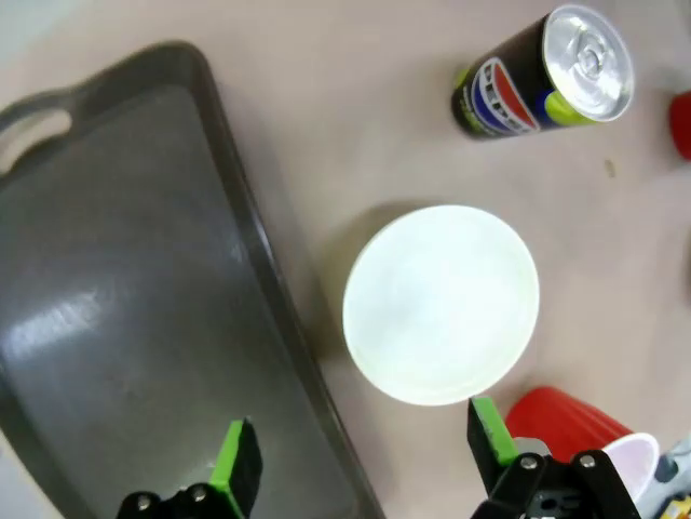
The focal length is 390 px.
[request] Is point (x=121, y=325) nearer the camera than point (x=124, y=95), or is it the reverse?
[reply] Point (x=124, y=95)
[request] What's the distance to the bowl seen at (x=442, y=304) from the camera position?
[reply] 218 mm
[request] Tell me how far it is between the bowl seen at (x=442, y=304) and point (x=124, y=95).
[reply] 230 mm
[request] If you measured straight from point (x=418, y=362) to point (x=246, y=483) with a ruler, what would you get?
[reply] 126 mm
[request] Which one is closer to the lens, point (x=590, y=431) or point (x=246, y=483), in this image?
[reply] Point (x=246, y=483)
